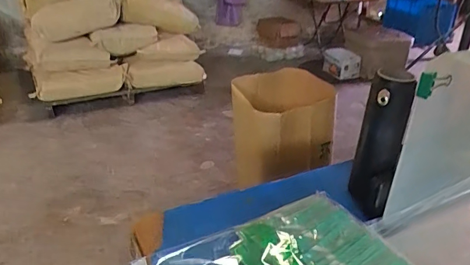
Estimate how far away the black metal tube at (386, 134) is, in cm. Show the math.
Endpoints: (400, 69), (365, 216)
Real size ≈ 22.0 cm
Apparent size = √((400 − 365)² + (216 − 69)²) = 151 px
Focal length ≈ 400 px
Distance from the camera = focal length × real size / apparent size = 400 × 22.0 / 151 = 58.3 cm
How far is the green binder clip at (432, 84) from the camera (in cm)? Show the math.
Endpoints: (418, 83), (450, 83)
Real size ≈ 4.2 cm
Apparent size = 450 − 418 = 32 px
Distance from the camera = focal length × real size / apparent size = 400 × 4.2 / 32 = 52.5 cm
